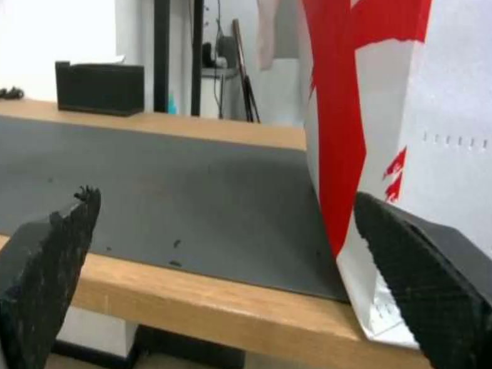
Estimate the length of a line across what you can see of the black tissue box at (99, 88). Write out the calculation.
Actual size: about 22.6 cm
Opposite edges: (56, 86), (143, 91)
Size in pixels = sqrt((143 - 56)^2 + (91 - 86)^2) = 87 px
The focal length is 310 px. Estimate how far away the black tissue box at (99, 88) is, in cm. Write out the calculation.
Distance from the camera = focal length * actual size / size in pixels = 310 * 22.6 / 87 = 80.5 cm
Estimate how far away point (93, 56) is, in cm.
89.8
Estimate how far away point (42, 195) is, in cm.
36.0
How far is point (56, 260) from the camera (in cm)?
9.6
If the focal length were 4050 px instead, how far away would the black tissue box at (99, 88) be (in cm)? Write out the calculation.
Distance from the camera = focal length * actual size / size in pixels = 4050 * 22.6 / 87 = 1052.1 cm
